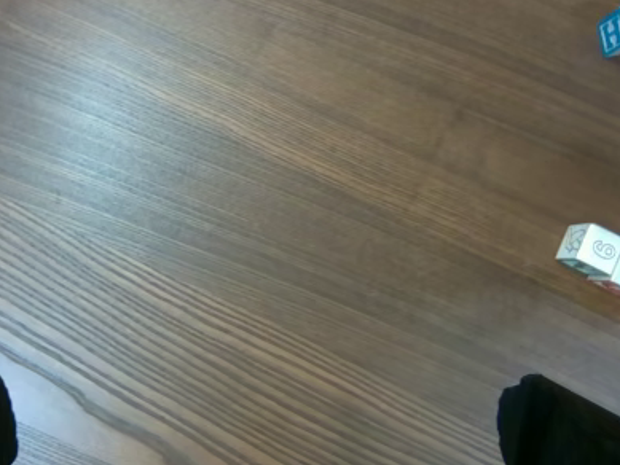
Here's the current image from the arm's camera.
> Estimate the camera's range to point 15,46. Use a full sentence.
Judging by eye, point 15,46 is 15.8 inches from the camera.
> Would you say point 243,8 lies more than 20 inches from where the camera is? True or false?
False.
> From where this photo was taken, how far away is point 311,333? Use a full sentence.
Measured from the camera, point 311,333 is 16.1 inches away.
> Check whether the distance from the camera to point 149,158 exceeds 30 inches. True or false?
False.
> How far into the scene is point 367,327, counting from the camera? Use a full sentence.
Point 367,327 appears at a camera distance of 16.3 inches.
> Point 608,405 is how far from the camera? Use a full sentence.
The camera is separated from point 608,405 by 16.9 inches.
